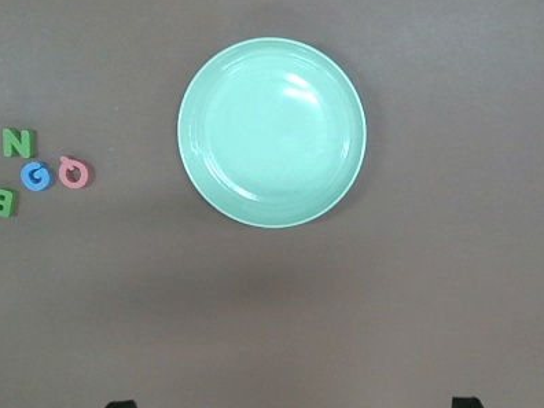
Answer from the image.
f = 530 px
Operator: Compute the depth of the surface at (21, 107) in camera coordinates. Give it in cm. Leave out the unit.
Robot: 61.7
Operator: Tell me the distance from the camera to the green plate at (271, 132). Give it in cm. Leave out the unit.
Robot: 58.5
